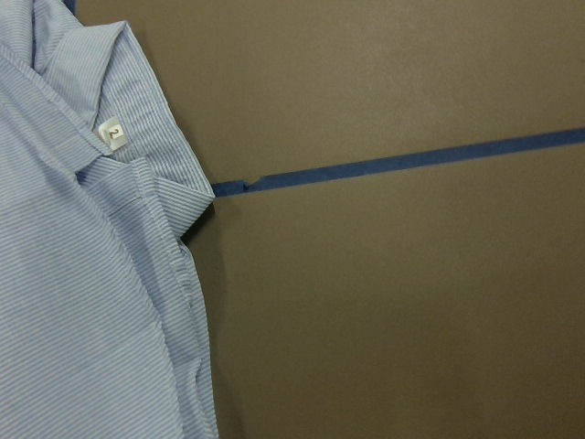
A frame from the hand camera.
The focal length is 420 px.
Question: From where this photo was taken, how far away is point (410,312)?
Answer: around 0.250 meters

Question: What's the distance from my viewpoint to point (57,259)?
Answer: around 0.255 meters

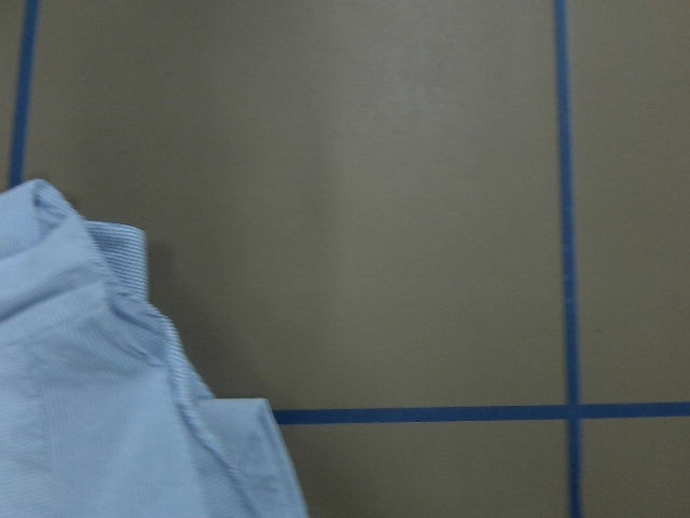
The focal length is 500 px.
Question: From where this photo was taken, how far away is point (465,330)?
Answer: around 0.353 meters

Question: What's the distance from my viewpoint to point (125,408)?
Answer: around 0.320 meters

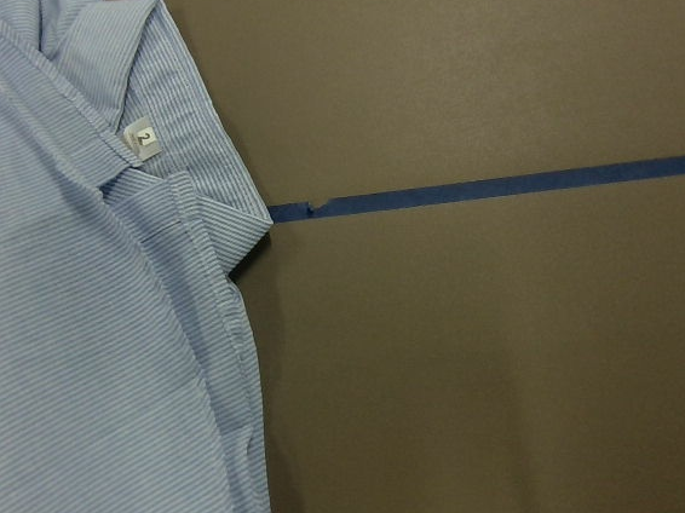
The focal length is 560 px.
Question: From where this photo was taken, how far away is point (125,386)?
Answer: around 0.261 meters

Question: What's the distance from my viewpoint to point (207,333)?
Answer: around 0.267 meters

